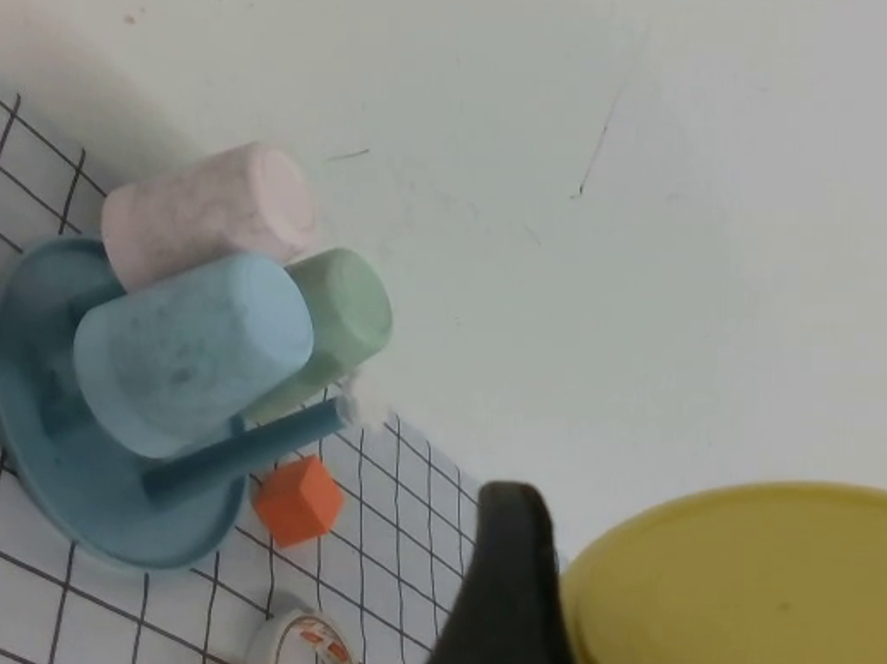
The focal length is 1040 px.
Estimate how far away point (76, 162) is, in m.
0.592
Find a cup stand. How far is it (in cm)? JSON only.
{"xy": [57, 429], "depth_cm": 48.1}
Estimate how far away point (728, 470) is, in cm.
85.2
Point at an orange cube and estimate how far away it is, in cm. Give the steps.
Pixel: (294, 501)
Edges: (265, 524), (333, 479)
Size in the image = sqrt((333 - 265)**2 + (524 - 479)**2) = 82 px
Real size ~ 4.7 cm
Depth = focal length * real size / size in the image = 1040 * 4.7 / 82 = 59.6 cm
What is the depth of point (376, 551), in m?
0.685
